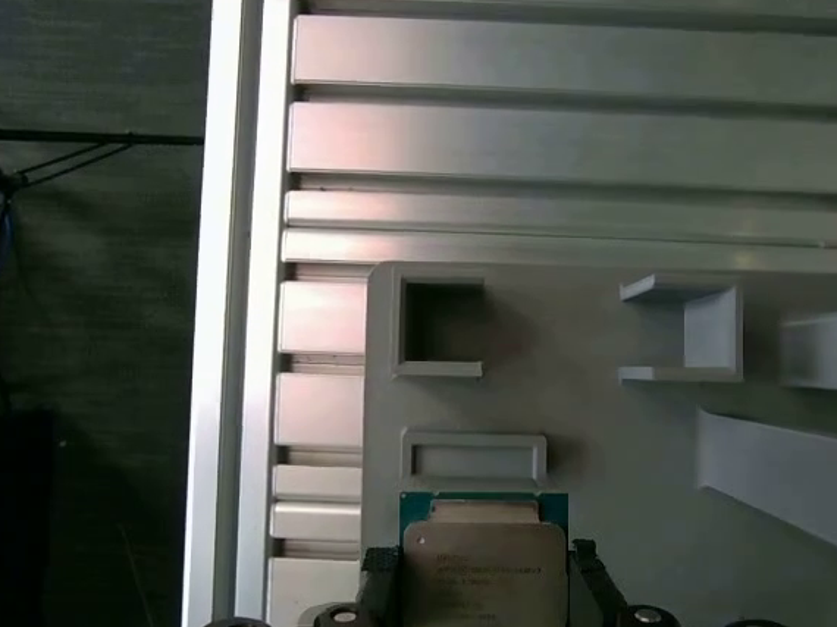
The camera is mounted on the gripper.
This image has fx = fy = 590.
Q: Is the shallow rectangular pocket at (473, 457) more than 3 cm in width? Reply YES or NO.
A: NO
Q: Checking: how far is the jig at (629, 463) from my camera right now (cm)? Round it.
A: 24 cm
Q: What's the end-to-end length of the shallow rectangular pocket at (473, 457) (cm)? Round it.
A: 6 cm
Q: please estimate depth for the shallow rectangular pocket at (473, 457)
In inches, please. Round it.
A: 9 in
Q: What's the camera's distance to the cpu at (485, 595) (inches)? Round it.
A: 6 in
